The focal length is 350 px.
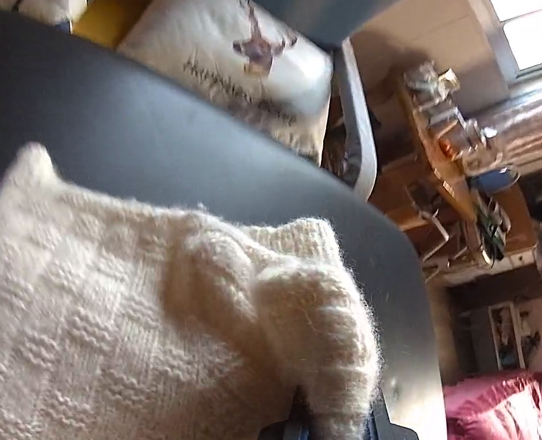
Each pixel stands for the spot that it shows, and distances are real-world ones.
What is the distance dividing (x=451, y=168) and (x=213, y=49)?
40.38 inches

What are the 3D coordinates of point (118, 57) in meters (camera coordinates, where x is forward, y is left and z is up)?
(0.331, 0.173, 0.186)

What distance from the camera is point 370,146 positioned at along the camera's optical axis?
0.74m

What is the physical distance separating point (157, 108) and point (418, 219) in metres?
1.11

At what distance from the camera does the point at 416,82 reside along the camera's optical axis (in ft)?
3.81

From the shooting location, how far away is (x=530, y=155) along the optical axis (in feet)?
4.40

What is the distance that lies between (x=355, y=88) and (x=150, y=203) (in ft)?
2.21

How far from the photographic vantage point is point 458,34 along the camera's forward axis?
42.50 inches

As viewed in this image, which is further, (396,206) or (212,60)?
(396,206)

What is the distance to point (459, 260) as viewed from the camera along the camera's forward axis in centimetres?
171.8

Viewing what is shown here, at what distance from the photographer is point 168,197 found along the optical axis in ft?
1.04

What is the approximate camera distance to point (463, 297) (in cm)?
248.6

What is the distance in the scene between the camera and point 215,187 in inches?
14.39

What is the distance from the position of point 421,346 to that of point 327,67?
27.26 inches

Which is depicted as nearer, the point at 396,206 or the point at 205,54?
the point at 205,54

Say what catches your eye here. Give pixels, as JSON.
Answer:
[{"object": "cream sweater", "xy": [110, 336]}]

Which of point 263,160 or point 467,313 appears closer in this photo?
point 263,160

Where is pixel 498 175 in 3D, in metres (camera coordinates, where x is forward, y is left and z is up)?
(1.609, -1.205, 0.306)
